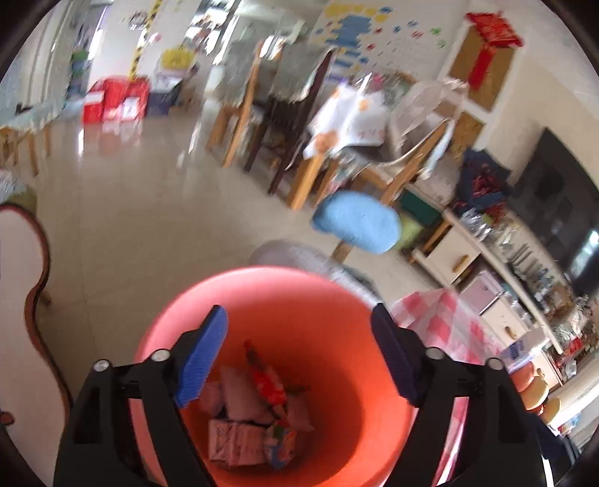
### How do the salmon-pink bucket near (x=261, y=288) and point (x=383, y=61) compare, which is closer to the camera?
the salmon-pink bucket near (x=261, y=288)

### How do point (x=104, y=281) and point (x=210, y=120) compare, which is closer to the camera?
point (x=104, y=281)

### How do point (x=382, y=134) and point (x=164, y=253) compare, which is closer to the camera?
point (x=164, y=253)

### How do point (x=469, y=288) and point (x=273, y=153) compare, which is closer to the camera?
point (x=469, y=288)

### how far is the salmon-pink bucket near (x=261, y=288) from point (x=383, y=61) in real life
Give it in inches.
83.1 in

